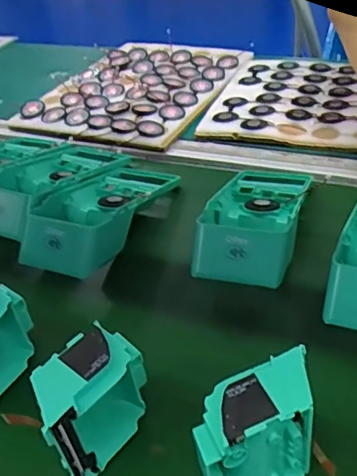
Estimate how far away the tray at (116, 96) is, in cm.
79.3
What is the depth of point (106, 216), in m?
0.516
